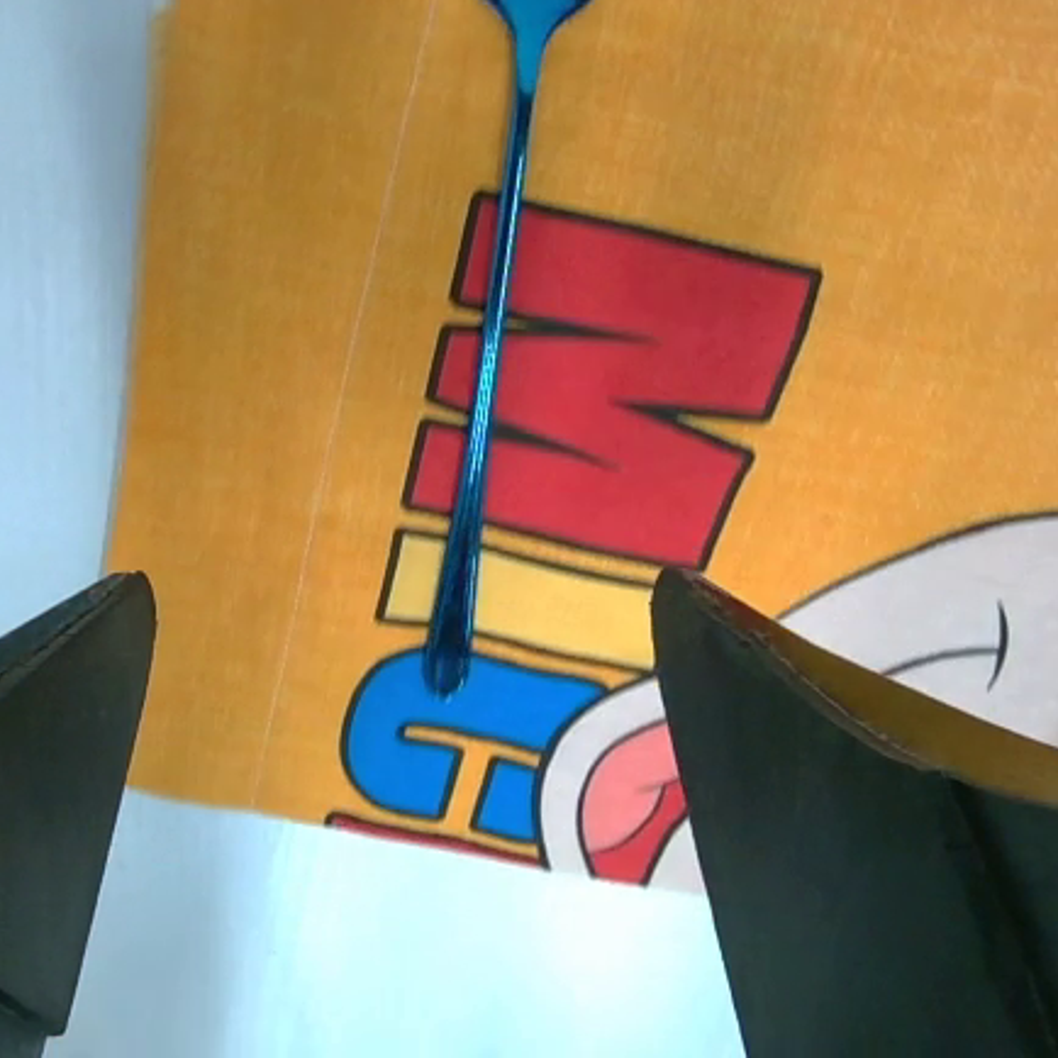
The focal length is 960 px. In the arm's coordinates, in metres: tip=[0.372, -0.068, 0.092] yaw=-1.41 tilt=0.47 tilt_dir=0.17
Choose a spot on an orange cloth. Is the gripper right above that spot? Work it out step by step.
Orange cloth: pixel (893, 93)
Where the gripper would land: (404, 435)
Gap right in the image ≈ 0.094 m
Gap up in the image ≈ 0.071 m
Image right, in the arm's axes = (cos(yaw), sin(yaw)) = (cos(-1.41), sin(-1.41)) = (0.160, -0.987)
Image up, in the arm's axes = (-sin(yaw), cos(yaw)) = (0.987, 0.160)
Move = gap right × image right + gap up × image up = 0.094 × (0.160, -0.987) + 0.071 × (0.987, 0.160) = (0.085, -0.081) m
New position = tip + move = (0.372, -0.068) + (0.085, -0.081) = (0.457, -0.149) m
Distance to move = √(0.085² + (-0.081)²) = 0.117 m
Lined up (within 0.02 m)? 0.117 ≥ 0.02, so no
